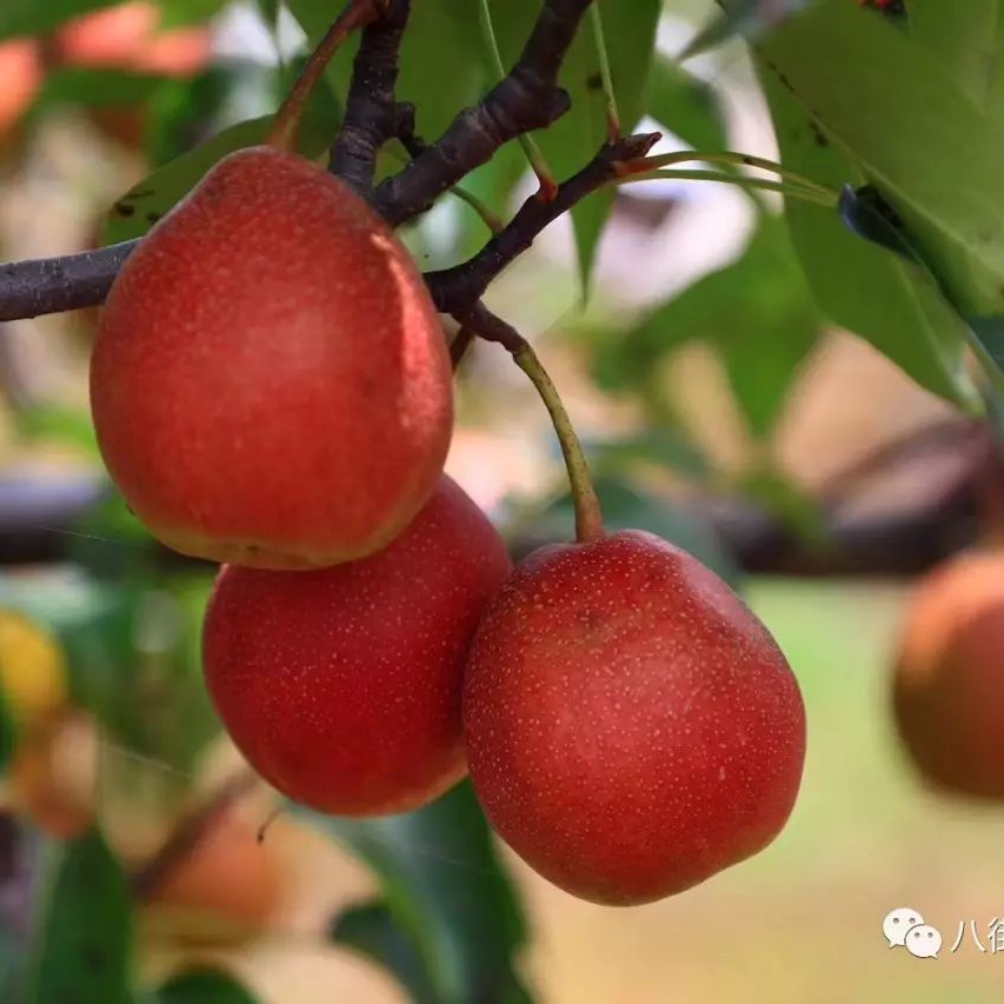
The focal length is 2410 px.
Operator: Find which of the red pear at (271, 372) and the green pear stem at (566, 446) lies farther from the camera.
Robot: the green pear stem
Operator: Give the depth of the green leaf at (865, 266) relative to the camera. (Unit: cm)
Robot: approximately 53.9 centimeters
Operator: I'm checking: the cluster of pears at (411, 567) further than 100 centimeters from the camera? (Y/N)
Robot: N
Operator: What's the camera depth reading for point (727, 824)? (Unit: cm)
Robot: approximately 45.5 centimeters
Operator: Estimate how far from the lens point (584, 564) is. (Unit: cm)
Robot: approximately 47.0 centimeters
Operator: Can you estimate how far the green pear stem at (566, 446) is from the green leaf at (865, 266)? (Unit: cm)
Robot: approximately 9.4 centimeters
Operator: What's the z-distance of point (379, 39) from the camera? (Unit: cm)
Robot: approximately 45.7 centimeters
